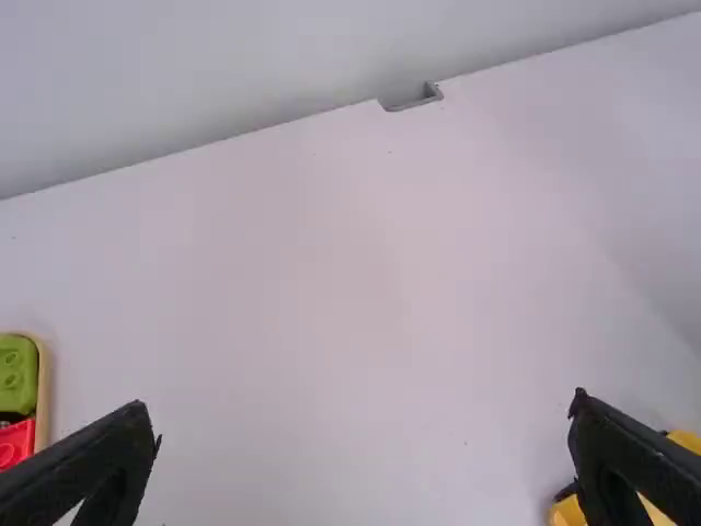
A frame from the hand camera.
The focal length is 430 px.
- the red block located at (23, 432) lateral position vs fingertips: 20.4 centimetres to the left.
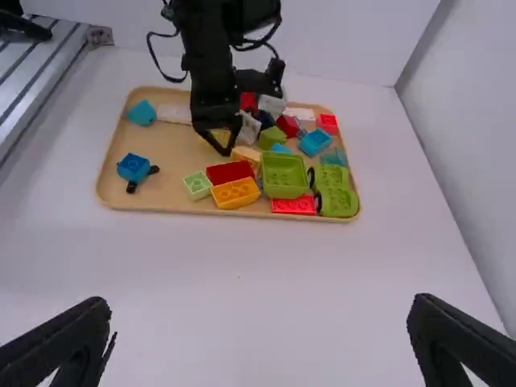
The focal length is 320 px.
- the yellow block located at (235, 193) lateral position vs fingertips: 3.4 centimetres to the left.
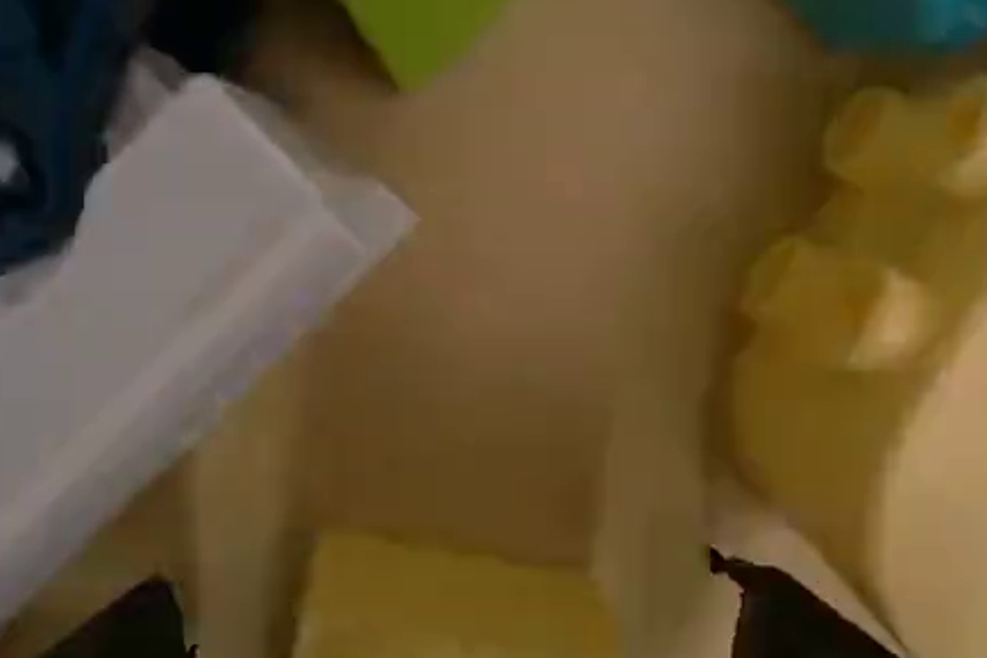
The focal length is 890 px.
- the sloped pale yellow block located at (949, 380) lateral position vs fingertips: 3.8 centimetres to the right.
